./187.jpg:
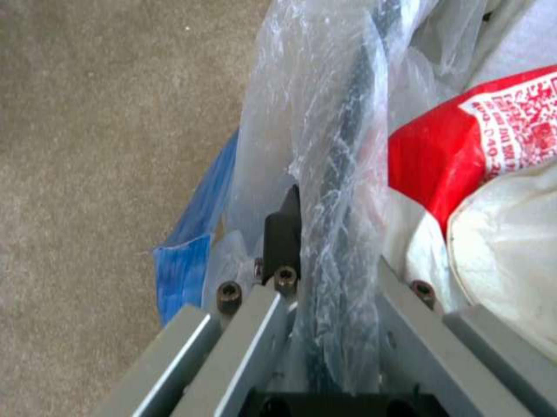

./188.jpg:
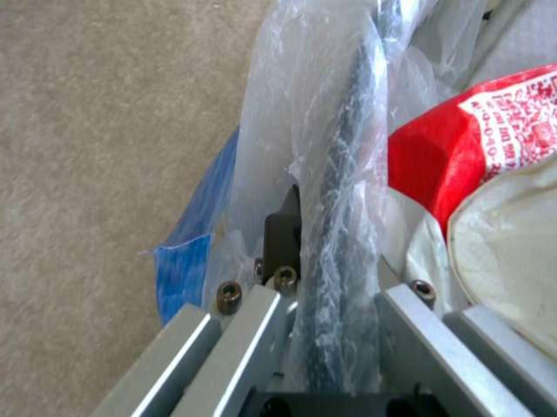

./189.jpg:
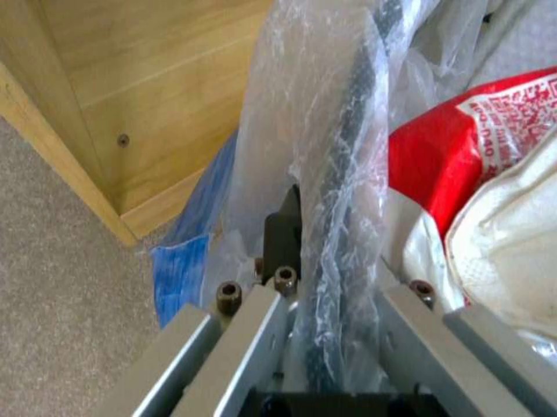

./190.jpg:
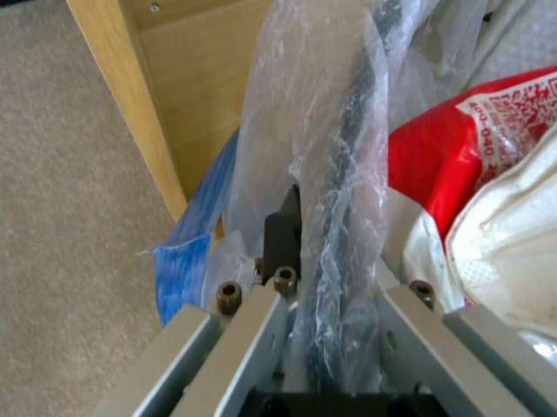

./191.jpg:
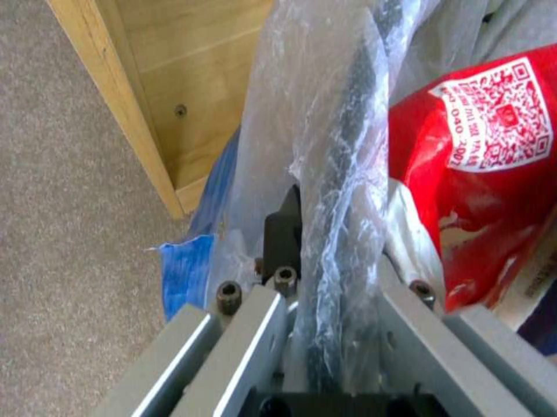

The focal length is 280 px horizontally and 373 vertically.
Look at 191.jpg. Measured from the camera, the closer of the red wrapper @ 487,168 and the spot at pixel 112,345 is the red wrapper @ 487,168.
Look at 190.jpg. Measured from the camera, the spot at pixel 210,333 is 86 mm away.
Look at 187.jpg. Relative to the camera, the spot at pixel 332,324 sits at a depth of 90 mm.
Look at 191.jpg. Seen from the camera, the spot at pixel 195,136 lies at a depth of 338 mm.
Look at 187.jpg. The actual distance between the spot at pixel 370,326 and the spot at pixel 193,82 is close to 405 mm.
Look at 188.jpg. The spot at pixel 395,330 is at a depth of 83 mm.
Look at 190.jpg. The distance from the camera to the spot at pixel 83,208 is 439 mm.
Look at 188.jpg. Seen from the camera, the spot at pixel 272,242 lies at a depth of 114 mm.
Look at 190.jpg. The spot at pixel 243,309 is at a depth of 86 mm.
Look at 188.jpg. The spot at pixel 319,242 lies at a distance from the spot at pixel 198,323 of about 43 mm.
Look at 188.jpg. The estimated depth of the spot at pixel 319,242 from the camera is 96 mm.
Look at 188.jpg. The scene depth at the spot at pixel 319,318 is 91 mm.
